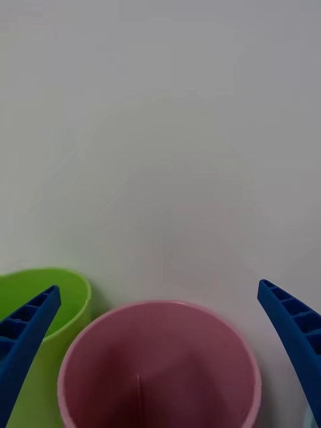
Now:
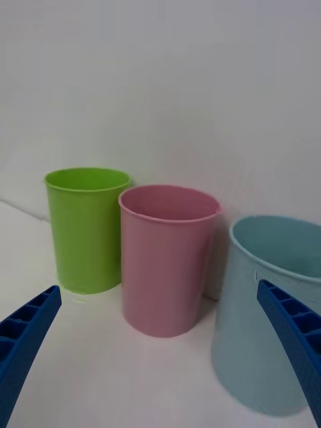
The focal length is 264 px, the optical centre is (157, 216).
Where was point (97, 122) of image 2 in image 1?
[33, 201]
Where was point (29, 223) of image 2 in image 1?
out of view
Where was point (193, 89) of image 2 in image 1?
[174, 151]
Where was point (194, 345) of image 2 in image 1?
out of view
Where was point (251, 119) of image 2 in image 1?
[285, 198]
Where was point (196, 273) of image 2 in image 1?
out of view
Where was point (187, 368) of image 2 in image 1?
out of view
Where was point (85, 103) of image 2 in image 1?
[12, 175]
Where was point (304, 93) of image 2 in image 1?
out of view
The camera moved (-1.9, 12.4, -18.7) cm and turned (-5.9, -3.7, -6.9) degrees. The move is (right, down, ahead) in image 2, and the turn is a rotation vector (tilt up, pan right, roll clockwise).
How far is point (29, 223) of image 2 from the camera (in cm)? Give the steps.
In image 1: out of view, so can't triangulate
Depth by eye ≈ 80.0 cm
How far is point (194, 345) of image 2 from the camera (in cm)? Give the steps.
In image 1: out of view, so can't triangulate
Depth by eye ≈ 43.6 cm
